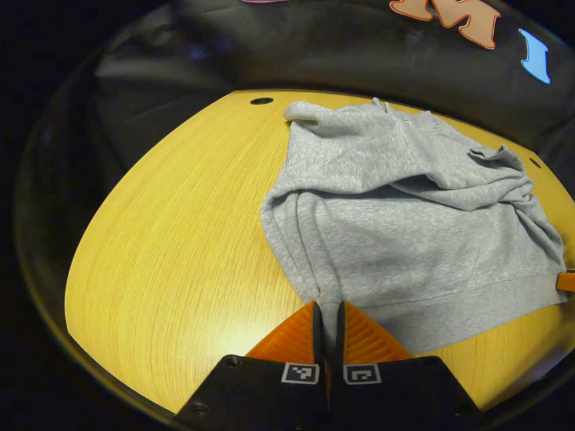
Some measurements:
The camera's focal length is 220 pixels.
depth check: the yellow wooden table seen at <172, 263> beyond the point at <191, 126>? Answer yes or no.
no
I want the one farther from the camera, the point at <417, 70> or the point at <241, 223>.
the point at <417, 70>
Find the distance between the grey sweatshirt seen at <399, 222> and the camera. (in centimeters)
approximately 17.4 cm
